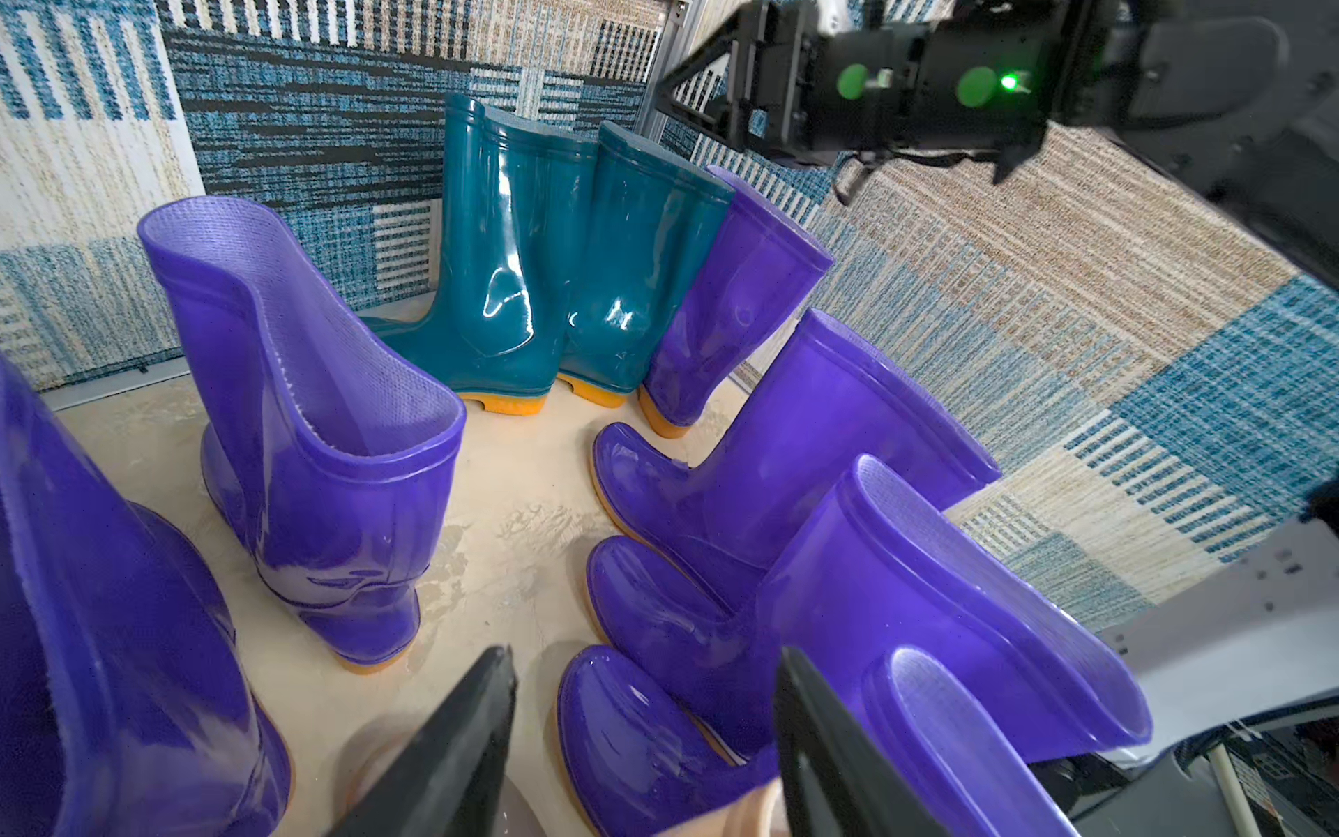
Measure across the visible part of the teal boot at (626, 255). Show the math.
Actual size: about 26.1 cm
Edges: (570, 383), (671, 153)
Size in pixels = sqrt((671 - 570)^2 + (383 - 153)^2) = 251 px
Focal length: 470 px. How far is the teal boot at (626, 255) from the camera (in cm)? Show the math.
Depth = focal length * actual size / size in pixels = 470 * 26.1 / 251 = 48.9 cm
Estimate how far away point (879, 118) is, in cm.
25.0
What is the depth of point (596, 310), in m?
0.52
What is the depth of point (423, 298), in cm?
62.1
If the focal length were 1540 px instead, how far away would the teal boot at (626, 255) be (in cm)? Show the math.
Depth = focal length * actual size / size in pixels = 1540 * 26.1 / 251 = 160.1 cm
